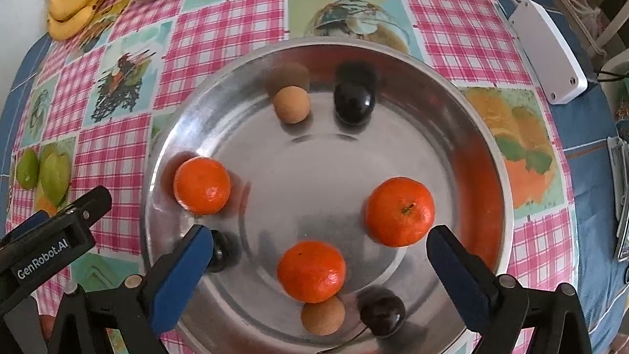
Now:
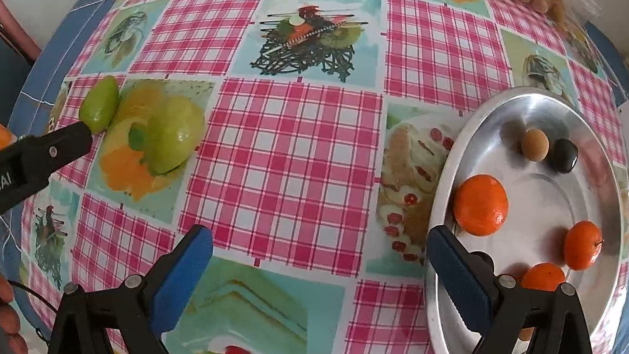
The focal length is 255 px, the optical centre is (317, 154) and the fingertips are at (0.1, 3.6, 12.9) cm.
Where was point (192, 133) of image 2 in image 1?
[60, 175]
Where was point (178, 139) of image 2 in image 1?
[55, 181]
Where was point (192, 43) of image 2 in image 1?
[68, 109]
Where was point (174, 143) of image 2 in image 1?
[52, 185]
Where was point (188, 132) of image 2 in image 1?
[58, 175]
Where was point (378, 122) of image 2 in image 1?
[146, 136]
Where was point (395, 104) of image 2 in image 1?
[158, 116]
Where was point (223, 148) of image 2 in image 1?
[80, 180]
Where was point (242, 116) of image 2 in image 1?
[86, 156]
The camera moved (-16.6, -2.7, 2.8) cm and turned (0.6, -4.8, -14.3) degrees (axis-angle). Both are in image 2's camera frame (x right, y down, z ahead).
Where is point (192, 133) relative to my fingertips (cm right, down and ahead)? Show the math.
Match in image 1: (60, 175)
Lens distortion: too large to triangulate
Depth by eye ≈ 15.1 cm
Right of the camera ≈ -8.1 cm
Down from the camera ≈ -1.4 cm
From the fingertips = (right, down, depth) − fingertips = (-8.1, -1.4, 15.1) − (0.1, 3.6, 12.9) = (-8.2, -5.0, 2.2) cm
Is that point where the fingertips would close? no
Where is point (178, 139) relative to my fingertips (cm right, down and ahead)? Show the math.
Match in image 1: (55, 181)
Lens distortion: too large to triangulate
Depth by eye ≈ 14.5 cm
Right of the camera ≈ -8.9 cm
Down from the camera ≈ -0.9 cm
From the fingertips = (right, down, depth) − fingertips = (-8.9, -0.9, 14.5) − (0.1, 3.6, 12.9) = (-9.0, -4.5, 1.6) cm
Is that point where the fingertips would close? no
